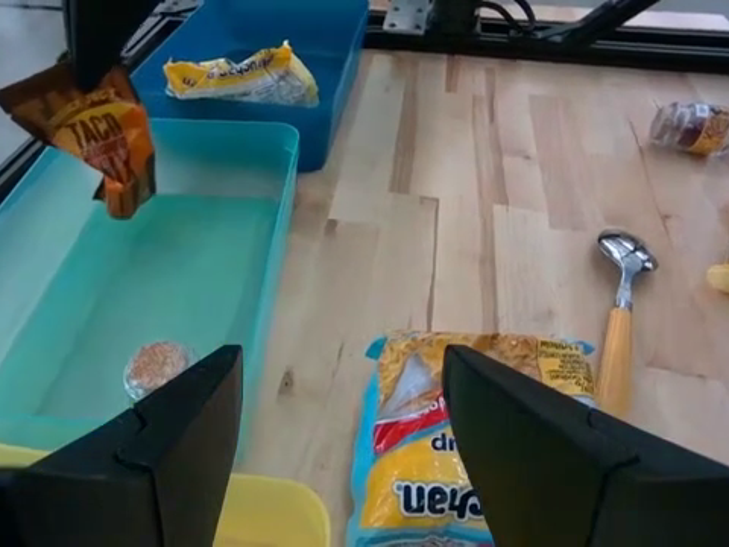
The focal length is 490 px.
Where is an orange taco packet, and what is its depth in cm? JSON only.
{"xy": [93, 123], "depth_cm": 32.6}
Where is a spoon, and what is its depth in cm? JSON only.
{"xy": [623, 248], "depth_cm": 35.7}
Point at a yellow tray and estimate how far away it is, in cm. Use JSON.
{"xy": [275, 515], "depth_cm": 22.2}
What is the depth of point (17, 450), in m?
0.212
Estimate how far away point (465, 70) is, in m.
0.571
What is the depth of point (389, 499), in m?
0.215
